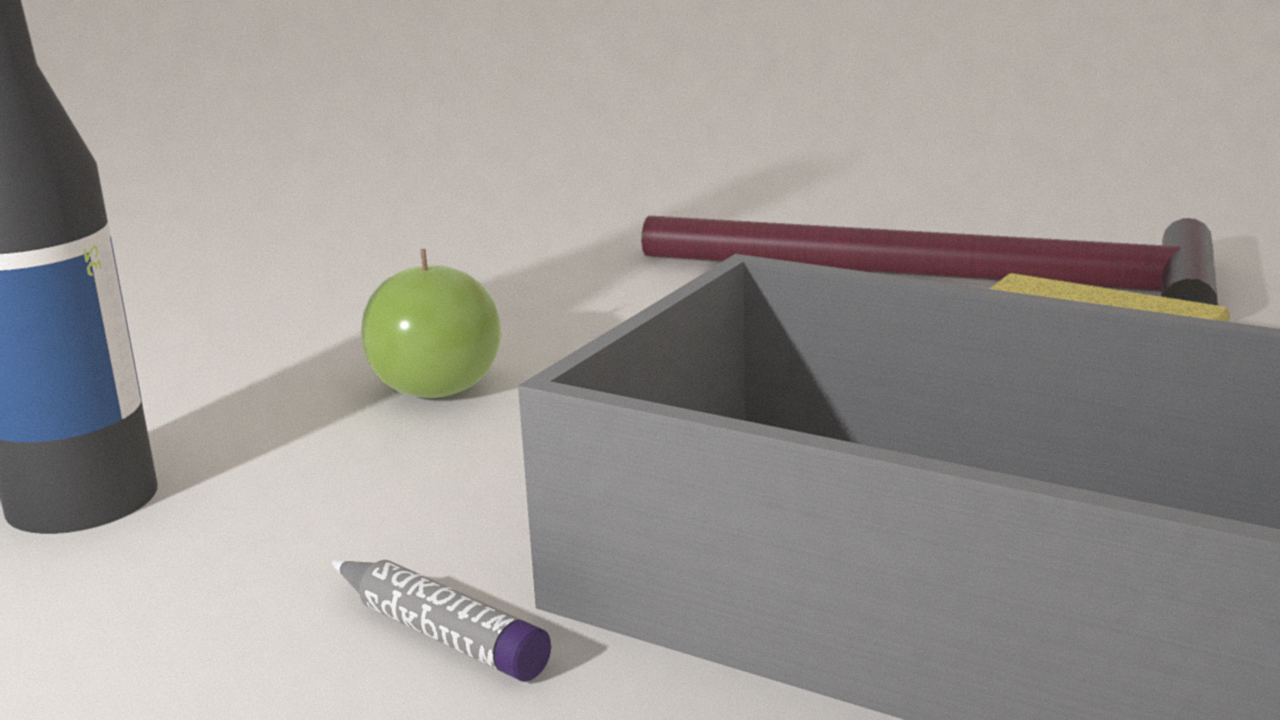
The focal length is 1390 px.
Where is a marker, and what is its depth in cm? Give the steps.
Location: (450, 617)
Edges: (428, 636), (451, 588)
Size in pixels = √((451 - 428)² + (636 - 588)²) = 53 px
Physical size ≈ 1.7 cm
Depth = focal length × physical size / size in pixels = 1390 × 1.7 / 53 = 44.6 cm
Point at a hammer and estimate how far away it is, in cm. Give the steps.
Location: (953, 253)
Edges: (684, 217), (1213, 262)
Size in pixels = √((1213 - 684)² + (262 - 217)²) = 531 px
Physical size ≈ 29.5 cm
Depth = focal length × physical size / size in pixels = 1390 × 29.5 / 531 = 77.2 cm
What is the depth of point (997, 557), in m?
0.381
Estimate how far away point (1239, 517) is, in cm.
49.2
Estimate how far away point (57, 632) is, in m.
0.481
